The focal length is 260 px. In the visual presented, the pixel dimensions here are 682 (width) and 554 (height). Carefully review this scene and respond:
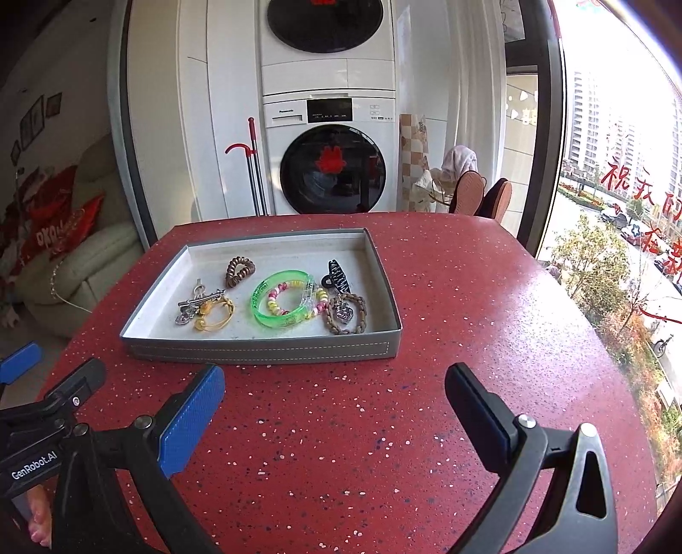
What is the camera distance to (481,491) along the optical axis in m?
0.12

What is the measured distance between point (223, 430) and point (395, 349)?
16.4 centimetres

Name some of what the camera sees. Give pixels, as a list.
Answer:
- bead bracelet (290, 294)
- window (617, 191)
- brown coil hair tie (240, 270)
- braided heart bracelet (346, 314)
- yellow hair tie (215, 314)
- green bangle (261, 312)

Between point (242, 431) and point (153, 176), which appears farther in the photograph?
point (153, 176)

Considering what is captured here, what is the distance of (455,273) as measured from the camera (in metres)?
0.34

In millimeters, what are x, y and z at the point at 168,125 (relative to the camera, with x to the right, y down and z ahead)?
(-630, -630, 699)

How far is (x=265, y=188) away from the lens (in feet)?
3.85

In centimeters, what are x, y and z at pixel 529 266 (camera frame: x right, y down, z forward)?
(32.6, -4.2, 34.6)

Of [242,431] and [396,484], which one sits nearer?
[396,484]

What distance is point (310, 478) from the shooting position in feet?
0.49

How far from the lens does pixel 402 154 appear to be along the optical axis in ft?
3.71

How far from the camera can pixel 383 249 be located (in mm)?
396

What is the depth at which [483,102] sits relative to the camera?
71.8cm

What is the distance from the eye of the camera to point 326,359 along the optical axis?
22.9 cm

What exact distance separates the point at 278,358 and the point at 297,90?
1.15 meters

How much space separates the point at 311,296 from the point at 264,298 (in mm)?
66

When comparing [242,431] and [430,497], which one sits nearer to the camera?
[430,497]

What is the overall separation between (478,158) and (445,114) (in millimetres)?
397
